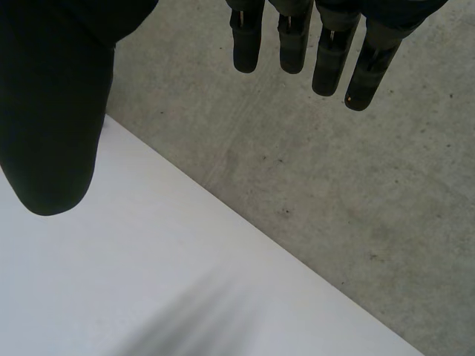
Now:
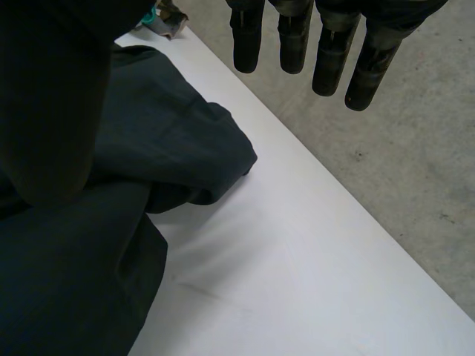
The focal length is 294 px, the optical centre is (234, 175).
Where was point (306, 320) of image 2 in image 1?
out of view
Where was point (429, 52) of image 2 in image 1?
[322, 113]
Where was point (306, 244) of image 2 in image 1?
[244, 322]
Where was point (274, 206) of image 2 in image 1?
[205, 286]
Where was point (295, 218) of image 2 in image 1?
[228, 294]
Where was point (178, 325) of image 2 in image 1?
out of view
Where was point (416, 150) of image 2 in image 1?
[334, 199]
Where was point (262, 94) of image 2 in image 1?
[185, 167]
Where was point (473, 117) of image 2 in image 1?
[370, 163]
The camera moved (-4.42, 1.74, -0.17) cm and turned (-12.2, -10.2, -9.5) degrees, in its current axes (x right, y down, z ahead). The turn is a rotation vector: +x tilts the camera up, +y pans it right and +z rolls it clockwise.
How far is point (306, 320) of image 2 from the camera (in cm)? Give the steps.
In image 1: out of view, so can't triangulate
Estimated depth ≈ 32.0 cm
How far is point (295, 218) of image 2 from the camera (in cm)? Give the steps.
In image 1: (228, 294)
Lens distortion: small
Corrected for the turn = (228, 294) rotated by (12.2, 10.2, 9.5) degrees = (266, 228)
Disparity in x = 266 - 295 = -29 px
Pixels from centre = 266 - 234 = 32 px
Depth = (focal length * move right - pixels from centre * move ahead) / disparity = (294 * (-4.42) - 32 * (-0.17)) / (-29) = (-1299.48 - (-5.44)) / (-29) = -1294.04 / (-29) = 44.6 cm
